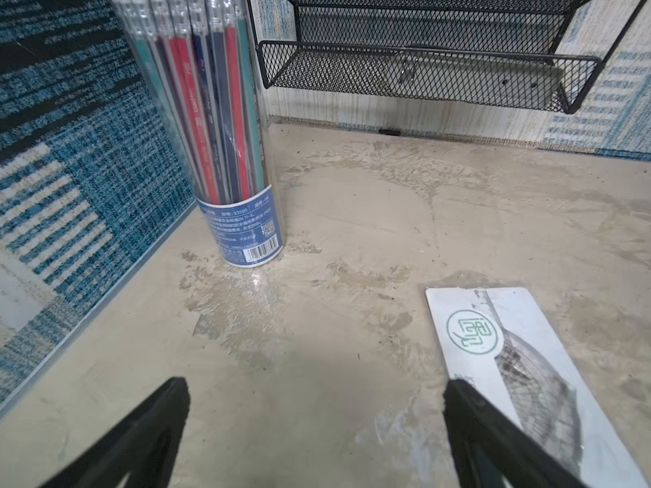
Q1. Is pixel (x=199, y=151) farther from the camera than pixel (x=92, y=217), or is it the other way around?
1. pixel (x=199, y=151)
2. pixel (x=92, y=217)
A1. 2. pixel (x=92, y=217)

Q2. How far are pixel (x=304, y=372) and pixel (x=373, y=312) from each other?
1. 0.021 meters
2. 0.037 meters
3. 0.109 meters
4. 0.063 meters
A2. 4. 0.063 meters

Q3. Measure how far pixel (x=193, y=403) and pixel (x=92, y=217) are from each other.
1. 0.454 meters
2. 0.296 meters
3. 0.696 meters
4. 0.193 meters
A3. 4. 0.193 meters

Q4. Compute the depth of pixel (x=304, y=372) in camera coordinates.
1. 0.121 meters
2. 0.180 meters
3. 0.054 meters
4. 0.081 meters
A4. 2. 0.180 meters

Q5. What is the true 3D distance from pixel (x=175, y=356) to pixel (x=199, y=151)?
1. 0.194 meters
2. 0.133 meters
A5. 2. 0.133 meters

